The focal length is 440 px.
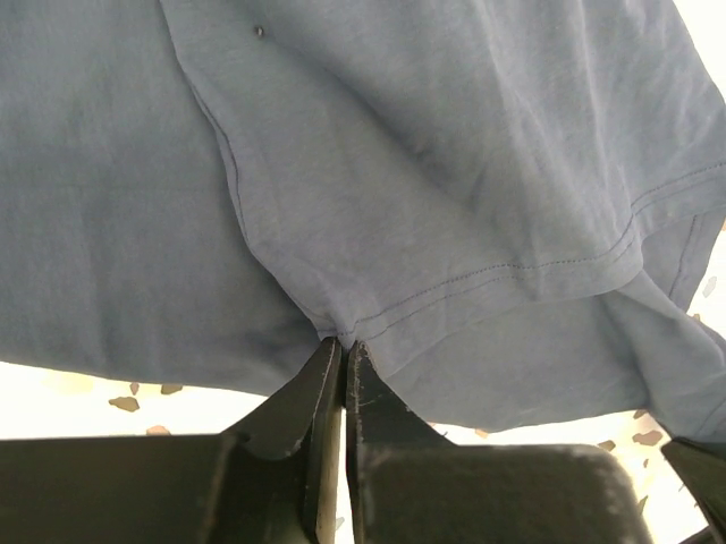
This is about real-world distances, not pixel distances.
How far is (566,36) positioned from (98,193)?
0.177 metres

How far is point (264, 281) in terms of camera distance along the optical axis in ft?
0.540

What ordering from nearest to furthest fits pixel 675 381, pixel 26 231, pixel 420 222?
pixel 26 231, pixel 420 222, pixel 675 381

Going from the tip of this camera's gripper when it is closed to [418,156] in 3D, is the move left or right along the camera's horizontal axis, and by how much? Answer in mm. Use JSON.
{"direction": "right", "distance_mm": 26}

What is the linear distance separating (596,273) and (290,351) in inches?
5.37

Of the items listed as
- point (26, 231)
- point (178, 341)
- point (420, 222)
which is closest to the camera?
point (26, 231)

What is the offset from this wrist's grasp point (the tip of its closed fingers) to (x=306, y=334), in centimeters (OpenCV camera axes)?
(-1.7, -0.1, 2.5)

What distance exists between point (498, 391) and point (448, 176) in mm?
114

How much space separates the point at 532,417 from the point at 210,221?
19.0cm

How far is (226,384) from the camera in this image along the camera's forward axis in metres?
0.170

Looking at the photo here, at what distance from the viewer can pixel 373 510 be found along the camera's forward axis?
30mm

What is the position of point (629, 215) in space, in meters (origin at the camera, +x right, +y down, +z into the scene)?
(0.121, -0.028, 0.206)

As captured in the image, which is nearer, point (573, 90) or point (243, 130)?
point (243, 130)

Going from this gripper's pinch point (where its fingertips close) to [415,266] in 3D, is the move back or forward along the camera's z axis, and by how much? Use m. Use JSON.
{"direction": "forward", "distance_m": 0.035}

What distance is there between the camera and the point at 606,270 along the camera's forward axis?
195 mm

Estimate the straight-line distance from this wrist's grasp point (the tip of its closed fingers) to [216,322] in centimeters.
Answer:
5.0

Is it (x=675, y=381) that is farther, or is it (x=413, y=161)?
(x=675, y=381)

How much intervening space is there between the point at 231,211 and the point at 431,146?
74 mm

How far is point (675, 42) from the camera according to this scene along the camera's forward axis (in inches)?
7.87

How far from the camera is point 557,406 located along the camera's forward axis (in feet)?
0.783

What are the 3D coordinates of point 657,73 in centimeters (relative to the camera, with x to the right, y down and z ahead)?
(13.2, -9.3, 20.0)

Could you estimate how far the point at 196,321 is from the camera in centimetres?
15.8

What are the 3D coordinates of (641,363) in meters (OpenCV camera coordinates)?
(0.148, 0.048, 0.239)

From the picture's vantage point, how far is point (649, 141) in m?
0.214

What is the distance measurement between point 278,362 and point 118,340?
0.185ft

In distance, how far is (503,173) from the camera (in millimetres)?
161

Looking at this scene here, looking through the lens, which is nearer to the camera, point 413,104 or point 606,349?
point 413,104
